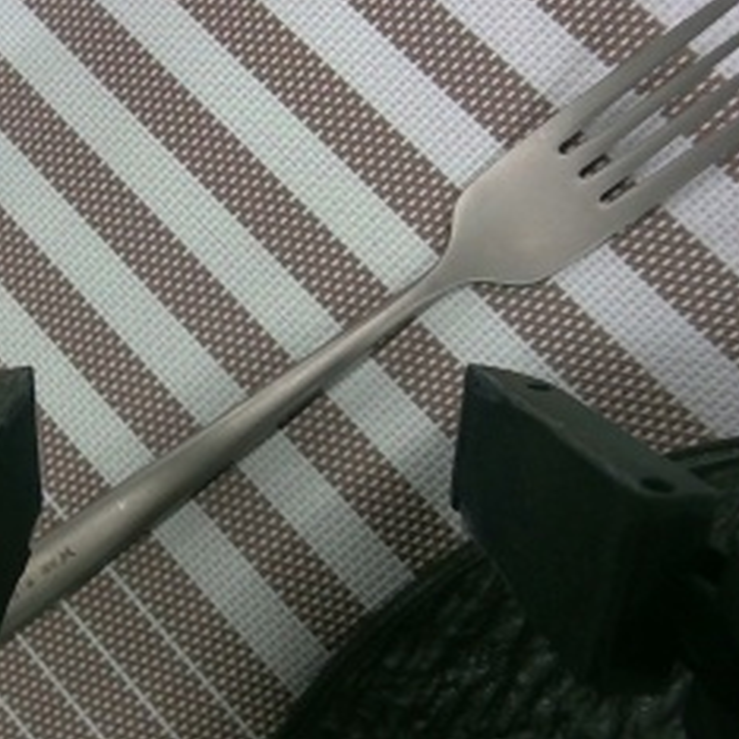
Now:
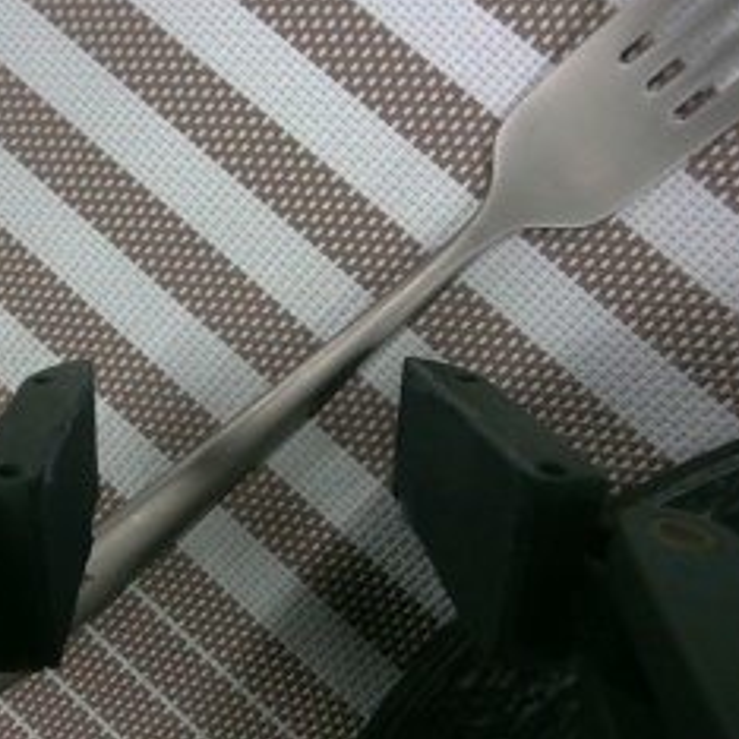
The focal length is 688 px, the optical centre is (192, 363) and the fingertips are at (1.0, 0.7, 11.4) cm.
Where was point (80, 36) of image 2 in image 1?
[105, 76]
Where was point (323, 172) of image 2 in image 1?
[310, 219]
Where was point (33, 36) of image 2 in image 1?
[66, 72]
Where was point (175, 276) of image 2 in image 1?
[175, 295]
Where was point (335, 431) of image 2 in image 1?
[303, 442]
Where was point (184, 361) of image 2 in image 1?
[176, 370]
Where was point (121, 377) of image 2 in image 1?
[119, 378]
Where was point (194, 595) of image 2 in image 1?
[163, 581]
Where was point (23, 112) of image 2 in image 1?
[52, 137]
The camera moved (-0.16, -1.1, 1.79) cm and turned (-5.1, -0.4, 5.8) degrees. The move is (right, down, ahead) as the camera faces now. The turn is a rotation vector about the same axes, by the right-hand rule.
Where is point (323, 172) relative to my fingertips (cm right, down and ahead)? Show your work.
Match in image 1: (310, 219)
Lens distortion: small
Without the rotation = (310, 219) rotated by (5.1, 0.4, -5.8) degrees = (299, 142)
Shift in y = 142 - 172 = -30 px
Pixels from centre = 142 - 363 = -221 px
Depth = (focal length * move down - pixels from centre * move ahead) / shift = (688 * (-1.1) - (-221) * 1.79) / (-30) = (-756.8 - (-395.59)) / (-30) = -361.21 / (-30) = 12.0 cm
Right of the camera = (x - centre x) * depth / focal length = (323 - 192) * 12.0 / 688 = 2.3 cm
Down from the camera = (y - centre y) * depth / focal length = (172 - 363) * 12.0 / 688 = -3.3 cm
Offset = (right, down, depth) - fingertips = (2.3, -3.3, 12.0) - (1.0, 0.7, 11.4) = (1.3, -4.0, 0.6) cm
If I closed now, would that point be between the fingertips? no
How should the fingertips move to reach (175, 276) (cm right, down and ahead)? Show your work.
Match in image 1: (175, 295)
Lens distortion: small
Without the rotation = (175, 295) rotated by (5.1, 0.4, -5.8) degrees = (170, 234)
Shift in y = 234 - 276 = -42 px
Pixels from centre = 234 - 363 = -129 px
Depth = (focal length * move down - pixels from centre * move ahead) / shift = (688 * (-1.1) - (-129) * 1.79) / (-42) = (-756.8 - (-230.91)) / (-42) = -525.89 / (-42) = 12.5 cm
Right of the camera = (x - centre x) * depth / focal length = (175 - 192) * 12.5 / 688 = -0.3 cm
Down from the camera = (y - centre y) * depth / focal length = (276 - 363) * 12.5 / 688 = -1.6 cm
Offset = (right, down, depth) - fingertips = (-0.3, -1.6, 12.5) - (1.0, 0.7, 11.4) = (-1.3, -2.3, 1.1) cm
If I closed now, would that point be between the fingertips? no
